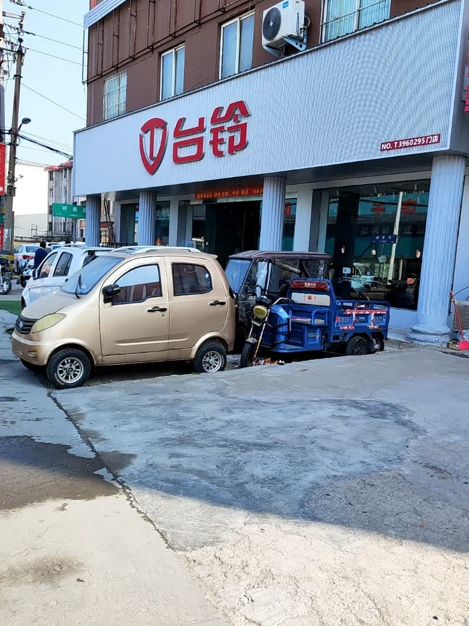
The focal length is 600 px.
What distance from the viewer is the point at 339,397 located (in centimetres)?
773

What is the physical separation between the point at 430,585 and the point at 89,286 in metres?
6.50

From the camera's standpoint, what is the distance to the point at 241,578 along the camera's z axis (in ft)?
10.9

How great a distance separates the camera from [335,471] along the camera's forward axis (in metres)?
5.04

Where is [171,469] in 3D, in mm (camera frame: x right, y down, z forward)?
(-529, 1311, 4963)

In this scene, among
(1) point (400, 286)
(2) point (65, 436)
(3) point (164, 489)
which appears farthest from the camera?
(1) point (400, 286)

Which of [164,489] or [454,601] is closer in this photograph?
[454,601]

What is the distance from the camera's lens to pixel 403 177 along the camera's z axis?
14.8 meters

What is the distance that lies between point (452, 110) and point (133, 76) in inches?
635

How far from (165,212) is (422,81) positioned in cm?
1552

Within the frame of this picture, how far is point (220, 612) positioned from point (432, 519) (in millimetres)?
1896

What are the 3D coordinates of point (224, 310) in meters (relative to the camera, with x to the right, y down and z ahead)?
(-0.16, -0.04, 9.41)

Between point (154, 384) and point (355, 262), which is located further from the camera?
point (355, 262)

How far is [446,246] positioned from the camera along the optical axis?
11.9m

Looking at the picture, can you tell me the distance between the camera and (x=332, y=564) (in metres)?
3.50

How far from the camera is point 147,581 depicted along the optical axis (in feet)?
10.7

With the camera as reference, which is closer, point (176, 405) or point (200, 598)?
point (200, 598)

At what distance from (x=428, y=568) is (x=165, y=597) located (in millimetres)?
1568

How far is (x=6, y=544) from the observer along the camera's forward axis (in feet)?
11.9

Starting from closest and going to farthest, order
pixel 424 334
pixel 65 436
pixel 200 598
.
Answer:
pixel 200 598 < pixel 65 436 < pixel 424 334

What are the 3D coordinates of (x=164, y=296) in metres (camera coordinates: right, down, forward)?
(-1.03, -0.24, 8.82)

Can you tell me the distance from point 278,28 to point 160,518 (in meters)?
14.5

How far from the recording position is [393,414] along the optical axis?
694cm
